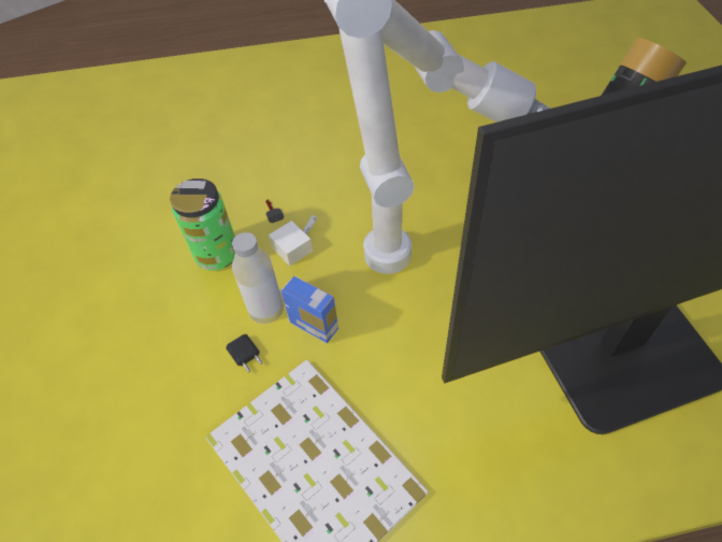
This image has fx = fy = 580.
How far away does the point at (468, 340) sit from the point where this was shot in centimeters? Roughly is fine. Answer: 57 centimeters or so.
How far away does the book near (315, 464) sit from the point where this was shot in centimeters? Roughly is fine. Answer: 72 centimeters or so.
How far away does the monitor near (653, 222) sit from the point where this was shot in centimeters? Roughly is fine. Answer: 51 centimeters or so.
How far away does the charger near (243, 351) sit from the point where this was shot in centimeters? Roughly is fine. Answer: 81 centimeters or so.
